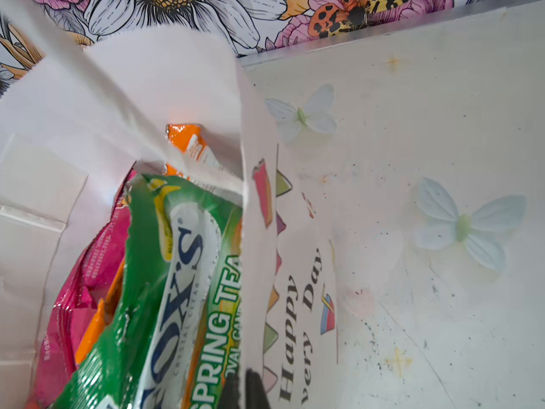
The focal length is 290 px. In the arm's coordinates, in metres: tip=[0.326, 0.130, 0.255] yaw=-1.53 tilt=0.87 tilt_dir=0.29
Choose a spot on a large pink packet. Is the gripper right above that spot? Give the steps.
Large pink packet: pixel (87, 284)
Going straight down, the gripper lands at: (300, 356)
Gap right in the picture ≈ -0.115 m
Gap up in the picture ≈ 0.046 m
Picture right, in the arm's axes = (cos(yaw), sin(yaw)) = (cos(-1.53), sin(-1.53)) = (0.041, -0.999)
Picture up, in the arm's axes = (-sin(yaw), cos(yaw)) = (0.999, 0.041)
Move = gap right × picture right + gap up × picture up = -0.115 × (0.041, -0.999) + 0.046 × (0.999, 0.041) = (0.041, 0.117) m
New position = tip + move = (0.326, 0.130) + (0.041, 0.117) = (0.367, 0.247) m
Distance to move = √(0.041² + 0.117²) = 0.124 m
Lined up (within 0.02 m)? 0.124 ≥ 0.02, so no
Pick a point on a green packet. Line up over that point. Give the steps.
Green packet: pixel (135, 405)
Going straight down, the gripper lands at: (300, 356)
Gap right in the picture ≈ -0.032 m
Gap up in the picture ≈ -0.005 m
Picture right, in the arm's axes = (cos(yaw), sin(yaw)) = (cos(-1.53), sin(-1.53)) = (0.041, -0.999)
Picture up, in the arm's axes = (-sin(yaw), cos(yaw)) = (0.999, 0.041)
Move = gap right × picture right + gap up × picture up = -0.032 × (0.041, -0.999) + (-0.005) × (0.999, 0.041) = (-0.006, 0.032) m
New position = tip + move = (0.326, 0.130) + (-0.006, 0.032) = (0.320, 0.162) m
Distance to move = √((-0.006)² + 0.032²) = 0.033 m
Lined up to begin with (within 0.02 m)? 0.033 ≥ 0.02, so no
